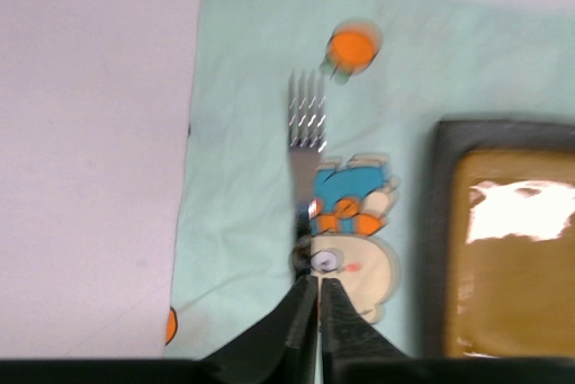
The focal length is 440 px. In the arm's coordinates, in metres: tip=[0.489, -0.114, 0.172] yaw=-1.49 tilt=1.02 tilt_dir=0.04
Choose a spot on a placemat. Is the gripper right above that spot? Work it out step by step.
Placemat: pixel (242, 185)
Where the gripper would land: (312, 289)
Gap right in the picture ≈ -0.048 m
Gap up in the picture ≈ 0.071 m
Picture right, in the arm's axes = (cos(yaw), sin(yaw)) = (cos(-1.49), sin(-1.49)) = (0.081, -0.997)
Picture up, in the arm's axes = (-sin(yaw), cos(yaw)) = (0.997, 0.081)
Move = gap right × picture right + gap up × picture up = -0.048 × (0.081, -0.997) + 0.071 × (0.997, 0.081) = (0.067, 0.054) m
New position = tip + move = (0.489, -0.114) + (0.067, 0.054) = (0.556, -0.060) m
Length of the move = √(0.067² + 0.054²) = 0.086 m
Lined up (within 0.02 m)? 0.086 ≥ 0.02, so no
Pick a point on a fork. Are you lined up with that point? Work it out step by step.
Fork: pixel (307, 124)
Where the gripper would land: (312, 289)
Gap right in the picture ≈ -0.004 m
Gap up in the picture ≈ 0.115 m
Picture right, in the arm's axes = (cos(yaw), sin(yaw)) = (cos(-1.49), sin(-1.49)) = (0.081, -0.997)
Picture up, in the arm's axes = (-sin(yaw), cos(yaw)) = (0.997, 0.081)
Move = gap right × picture right + gap up × picture up = -0.004 × (0.081, -0.997) + 0.115 × (0.997, 0.081) = (0.114, 0.013) m
New position = tip + move = (0.489, -0.114) + (0.114, 0.013) = (0.603, -0.101) m
Length of the move = √(0.114² + 0.013²) = 0.115 m
Lined up (within 0.02 m)? 0.115 ≥ 0.02, so no
